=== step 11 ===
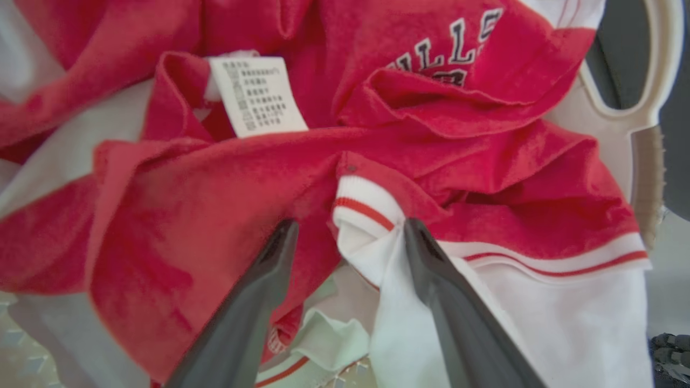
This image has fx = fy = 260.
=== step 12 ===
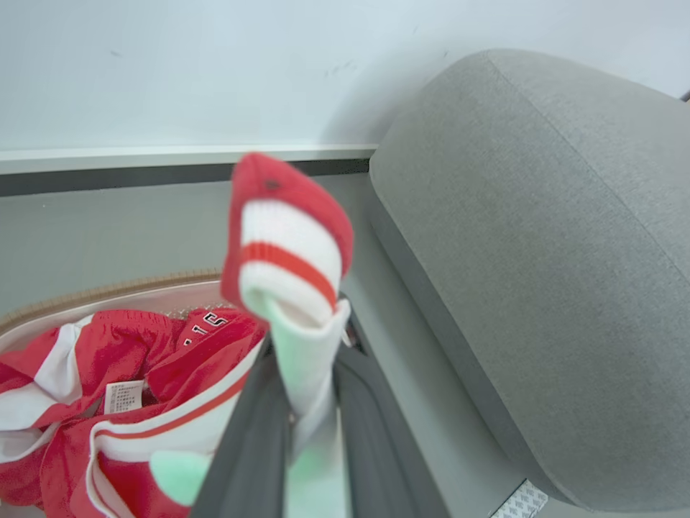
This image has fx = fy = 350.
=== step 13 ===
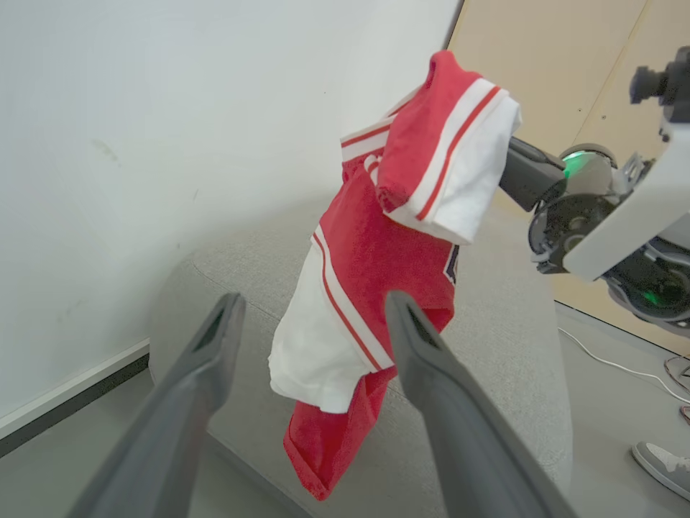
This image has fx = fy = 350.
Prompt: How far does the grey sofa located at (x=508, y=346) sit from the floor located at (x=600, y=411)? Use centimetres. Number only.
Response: 76.0

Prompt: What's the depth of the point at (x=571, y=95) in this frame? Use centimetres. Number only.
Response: 128.3

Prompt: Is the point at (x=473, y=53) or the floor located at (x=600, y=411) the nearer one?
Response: floor located at (x=600, y=411)

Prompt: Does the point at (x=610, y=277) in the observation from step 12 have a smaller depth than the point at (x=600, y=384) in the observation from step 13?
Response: yes

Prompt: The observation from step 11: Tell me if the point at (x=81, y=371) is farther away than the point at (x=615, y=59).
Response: no

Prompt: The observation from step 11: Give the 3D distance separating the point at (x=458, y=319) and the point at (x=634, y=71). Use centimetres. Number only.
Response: 37.9

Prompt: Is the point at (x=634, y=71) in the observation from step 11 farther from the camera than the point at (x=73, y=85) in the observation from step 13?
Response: no

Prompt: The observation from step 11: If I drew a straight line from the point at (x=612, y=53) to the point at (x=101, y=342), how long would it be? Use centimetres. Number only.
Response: 49.2

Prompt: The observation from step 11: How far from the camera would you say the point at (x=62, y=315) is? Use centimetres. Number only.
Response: 10.7

